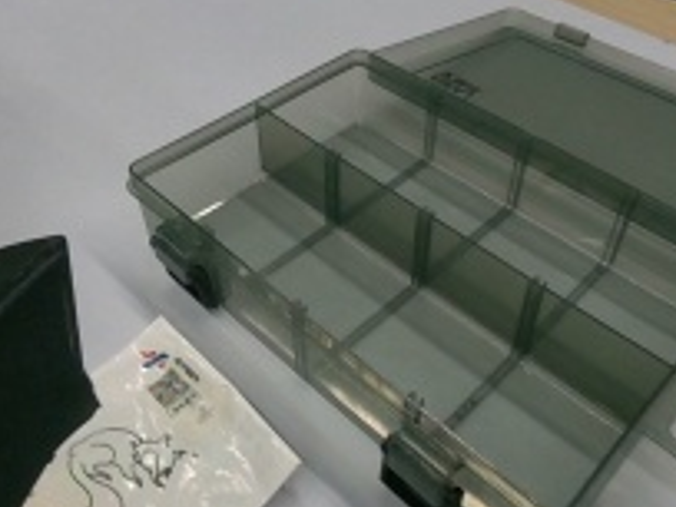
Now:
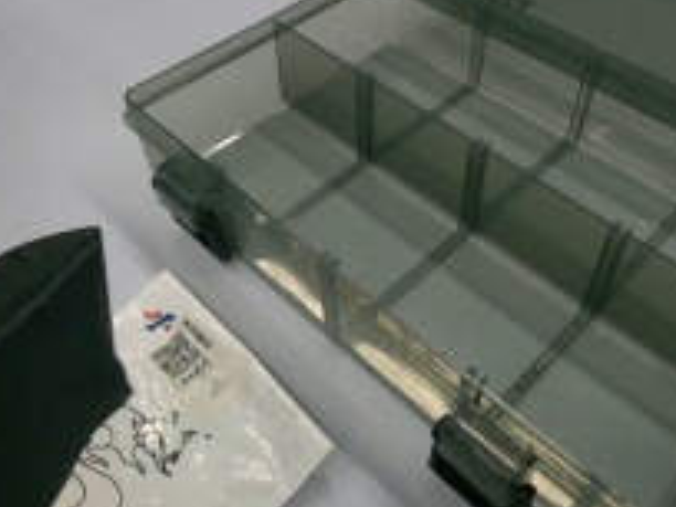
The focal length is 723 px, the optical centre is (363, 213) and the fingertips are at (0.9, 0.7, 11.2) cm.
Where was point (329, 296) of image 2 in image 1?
[299, 337]
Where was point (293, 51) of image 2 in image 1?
[271, 130]
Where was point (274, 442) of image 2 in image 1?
[251, 459]
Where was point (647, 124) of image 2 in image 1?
[571, 195]
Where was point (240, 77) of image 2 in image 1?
[226, 152]
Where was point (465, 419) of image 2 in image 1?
[407, 434]
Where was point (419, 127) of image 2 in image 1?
[378, 196]
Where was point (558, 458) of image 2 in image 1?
[481, 465]
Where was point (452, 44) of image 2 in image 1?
[410, 124]
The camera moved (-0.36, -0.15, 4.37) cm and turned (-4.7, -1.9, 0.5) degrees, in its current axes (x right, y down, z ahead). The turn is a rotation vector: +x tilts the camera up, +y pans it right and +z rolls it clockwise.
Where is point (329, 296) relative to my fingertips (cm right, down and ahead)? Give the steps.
Match in image 1: (299, 337)
Lens distortion: small
Without the rotation = (299, 337) rotated by (4.7, 1.9, -0.5) degrees = (324, 277)
Parallax in y = 277 - 296 = -19 px
Pixels from centre = 277 - 213 = 64 px
Depth = (focal length * move down - pixels from centre * move ahead) / parallax = (723 * (-0.15) - 64 * 4.37) / (-19) = (-108.45 - 279.68) / (-19) = -388.13 / (-19) = 20.4 cm
Right of the camera = (x - centre x) * depth / focal length = (329 - 363) * 20.4 / 723 = -1.0 cm
Down from the camera = (y - centre y) * depth / focal length = (296 - 213) * 20.4 / 723 = 2.3 cm
Offset = (right, down, depth) - fingertips = (-1.0, 2.3, 20.4) - (0.9, 0.7, 11.2) = (-1.9, 1.6, 9.2) cm
Would the fingertips close on that exact spot? no
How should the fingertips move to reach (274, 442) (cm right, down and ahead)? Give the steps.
Match in image 1: (251, 459)
Lens distortion: small
Without the rotation = (251, 459) rotated by (4.7, 1.9, -0.5) degrees = (280, 394)
Parallax in y = 394 - 442 = -48 px
Pixels from centre = 394 - 213 = 181 px
Depth = (focal length * move down - pixels from centre * move ahead) / parallax = (723 * (-0.15) - 181 * 4.37) / (-48) = (-108.45 - 790.97) / (-48) = -899.42 / (-48) = 18.7 cm
Right of the camera = (x - centre x) * depth / focal length = (274 - 363) * 18.7 / 723 = -2.3 cm
Down from the camera = (y - centre y) * depth / focal length = (442 - 213) * 18.7 / 723 = 5.9 cm
Offset = (right, down, depth) - fingertips = (-2.3, 5.9, 18.7) - (0.9, 0.7, 11.2) = (-3.2, 5.2, 7.5) cm
Would the fingertips close on that exact spot? no
